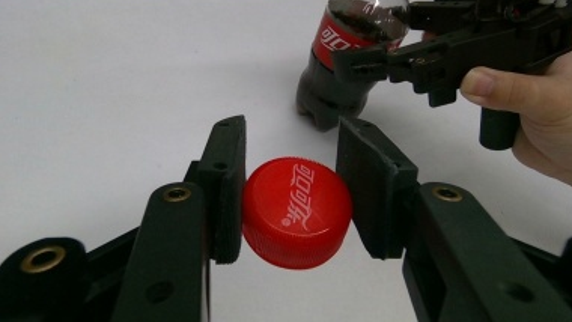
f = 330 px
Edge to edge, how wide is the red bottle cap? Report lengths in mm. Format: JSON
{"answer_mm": 30}
